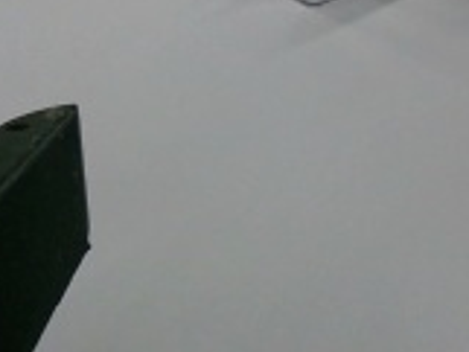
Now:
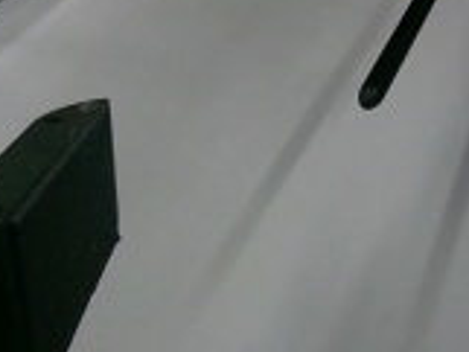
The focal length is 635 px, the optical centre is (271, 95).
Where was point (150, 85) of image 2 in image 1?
[450, 74]
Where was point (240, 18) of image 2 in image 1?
out of view
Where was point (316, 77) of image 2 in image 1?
out of view
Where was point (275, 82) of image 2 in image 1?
out of view
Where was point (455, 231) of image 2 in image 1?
out of view
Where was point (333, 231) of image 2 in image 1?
out of view
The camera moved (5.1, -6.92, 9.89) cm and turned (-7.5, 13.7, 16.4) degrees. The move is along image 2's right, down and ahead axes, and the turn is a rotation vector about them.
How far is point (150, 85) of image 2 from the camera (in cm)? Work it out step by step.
Match in image 1: (450, 74)
Lens distortion: small
Without the rotation = (450, 74) rotated by (7.5, -13.7, -16.4) degrees = (272, -35)
Parallax in x = 272 − 150 = 122 px
Pixels from centre = 272 − 271 = 1 px
Depth = (focal length × move right − pixels from centre × move ahead) / parallax = (635 × 5.1 − 1 × 9.89) / 122 = (3238.5 − 9.89) / 122 = 3228.61 / 122 = 26.5 cm
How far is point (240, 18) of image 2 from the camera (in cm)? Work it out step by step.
Match in image 1: out of view, so can't triangulate
Depth ≈ 28.8 cm
